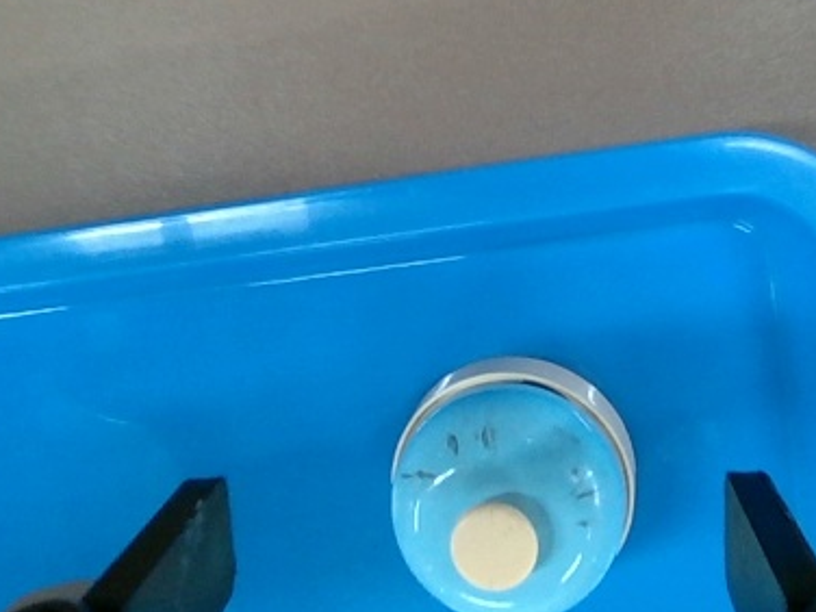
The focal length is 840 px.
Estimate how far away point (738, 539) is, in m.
0.14
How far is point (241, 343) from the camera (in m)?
0.24
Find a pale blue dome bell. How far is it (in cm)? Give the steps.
Pixel: (515, 452)
Opposite edges: (393, 491), (632, 491)
Size in pixels = 632 - 393 = 239 px
Actual size ≈ 5.8 cm
Depth = focal length * actual size / size in pixels = 840 * 5.8 / 239 = 20.4 cm
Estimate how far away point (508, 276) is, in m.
0.23
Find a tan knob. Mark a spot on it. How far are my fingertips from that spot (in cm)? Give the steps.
Where the fingertips would meet: pixel (477, 489), depth ≈ 16.4 cm
Tan knob: pixel (495, 537), depth ≈ 18.8 cm
Forward = object depth - fingertip depth = 18.8 - 16.4 = 2.4 cm
Right of the fingertips ≈ 0.3 cm
Down from the fingertips ≈ 2.0 cm
Distance = sqrt(forward^2 + right^2 + down^2) = sqrt(2.4^2 + 0.3^2 + 2.0^2) = 3.1 cm
